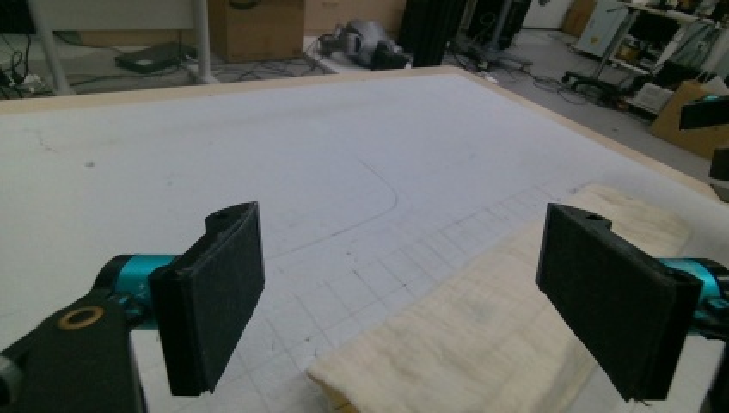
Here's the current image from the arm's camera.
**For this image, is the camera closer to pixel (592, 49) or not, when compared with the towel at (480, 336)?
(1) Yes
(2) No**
2

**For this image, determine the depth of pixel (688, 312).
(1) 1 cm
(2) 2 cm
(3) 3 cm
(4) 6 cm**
4

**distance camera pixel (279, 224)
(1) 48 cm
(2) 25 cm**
2

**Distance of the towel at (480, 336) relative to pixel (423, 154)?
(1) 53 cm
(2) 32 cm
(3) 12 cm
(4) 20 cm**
4

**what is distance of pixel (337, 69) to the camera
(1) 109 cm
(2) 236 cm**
2

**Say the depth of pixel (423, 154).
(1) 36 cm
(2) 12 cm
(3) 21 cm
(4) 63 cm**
1

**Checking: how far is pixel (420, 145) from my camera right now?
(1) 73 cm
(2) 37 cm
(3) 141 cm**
2

